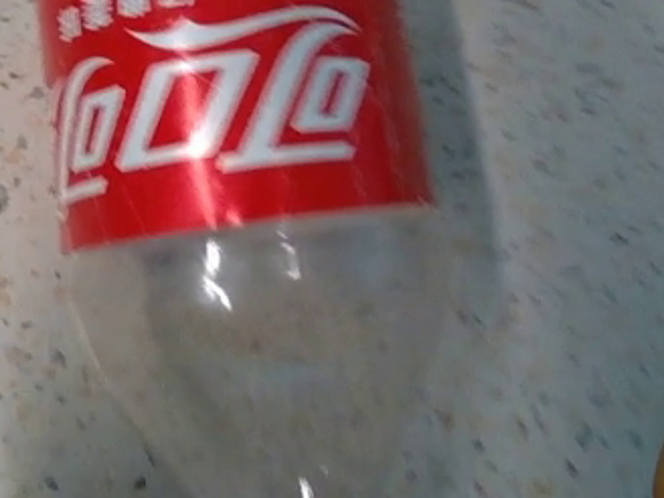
what's the real distance the spot at pixel (243,270) to the spot at pixel (515,63)
Answer in mm. Just the number.
107

Is the spot at pixel (553,23) further away from the camera than the spot at pixel (413,162)? True or false?
True

Of the spot at pixel (391,116) and the spot at pixel (590,397), which has the smaller depth?
spot at pixel (391,116)

Determine the distance from the spot at pixel (612,409) to the spot at pixel (391,116). Answer in mm. Just the number.
105

How far into the scene is the spot at pixel (243,270), counting from the camera, in mm? Just the number.
105

Give me the range from the camera to the spot at pixel (612,409). Answer in mm. Just the number.
187

What is the true 3D distance from the spot at pixel (590,397) to the spot at pixel (413,162), in mm? Just the number.
93

At what distance from the camera does the spot at pixel (515,63) appear, in mm? Just the number.
185

